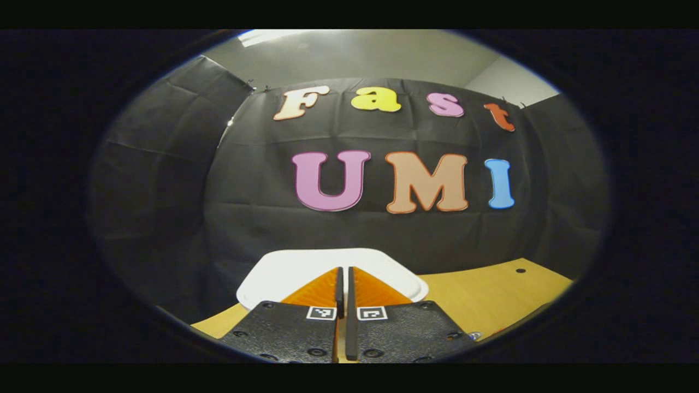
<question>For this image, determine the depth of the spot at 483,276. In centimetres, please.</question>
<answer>46.9 centimeters.</answer>
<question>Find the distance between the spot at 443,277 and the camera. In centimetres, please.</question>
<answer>53.7 centimeters.</answer>
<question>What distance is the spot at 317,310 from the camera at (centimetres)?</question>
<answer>7.1 centimeters.</answer>
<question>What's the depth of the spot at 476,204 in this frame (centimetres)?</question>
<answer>56.5 centimeters.</answer>
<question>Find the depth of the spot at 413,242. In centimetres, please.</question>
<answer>59.8 centimeters.</answer>
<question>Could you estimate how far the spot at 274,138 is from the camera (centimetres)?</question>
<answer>69.3 centimeters.</answer>
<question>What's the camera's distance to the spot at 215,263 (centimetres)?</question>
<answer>63.1 centimeters.</answer>
